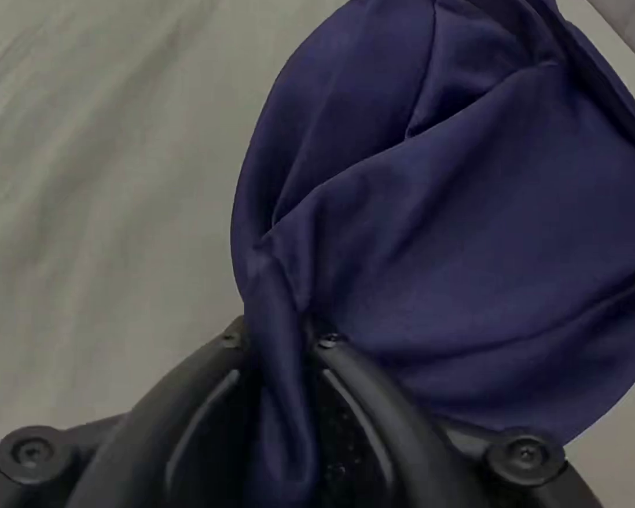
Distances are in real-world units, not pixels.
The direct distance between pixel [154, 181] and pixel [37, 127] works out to 82mm.
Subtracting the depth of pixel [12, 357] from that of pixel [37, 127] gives 30mm.
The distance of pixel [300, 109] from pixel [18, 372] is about 166mm.
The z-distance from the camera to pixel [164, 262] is 117mm.
